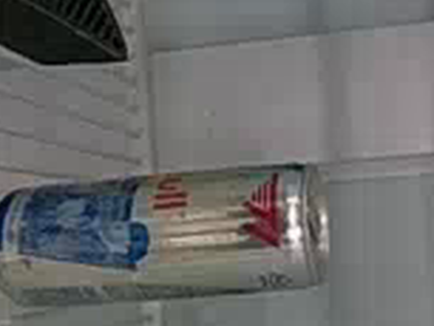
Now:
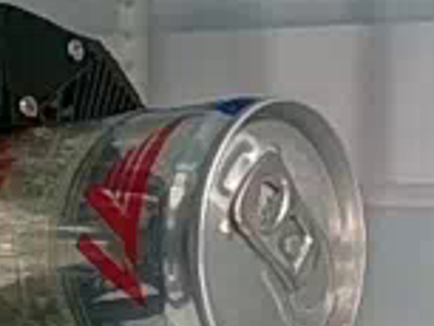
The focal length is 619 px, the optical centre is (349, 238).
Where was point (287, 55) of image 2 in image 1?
[261, 64]
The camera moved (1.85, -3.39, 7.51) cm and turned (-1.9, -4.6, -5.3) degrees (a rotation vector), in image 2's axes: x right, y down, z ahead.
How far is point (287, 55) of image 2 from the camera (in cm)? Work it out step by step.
In image 1: (261, 64)
Lens distortion: small
Without the rotation = (261, 64) rotated by (1.9, 4.6, 5.3) degrees = (328, 38)
Shift in x = 328 − 287 = 41 px
Pixels from centre = 328 − 349 = -21 px
Depth = (focal length × move right − pixels from centre × move ahead) / shift = (619 × 1.85 − (-21) × 7.51) / 41 = (1145.15 − (-157.71)) / 41 = 1302.86 / 41 = 31.8 cm
